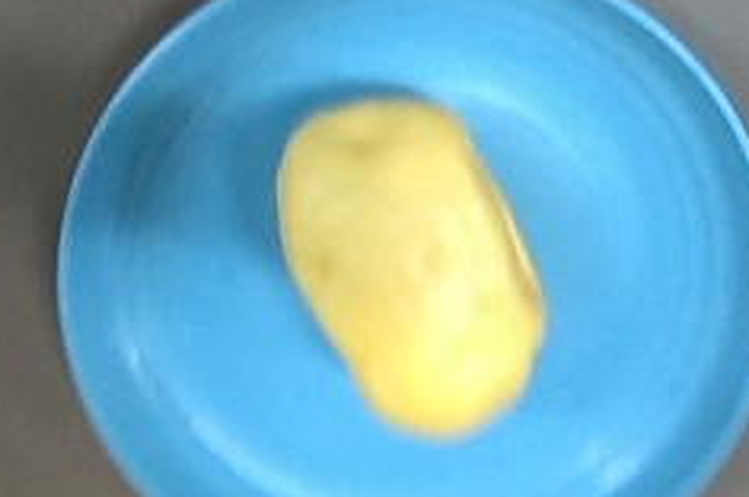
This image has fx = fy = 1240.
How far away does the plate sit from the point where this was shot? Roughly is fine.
34 cm
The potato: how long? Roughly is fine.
9 cm
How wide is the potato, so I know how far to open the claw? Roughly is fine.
6 cm
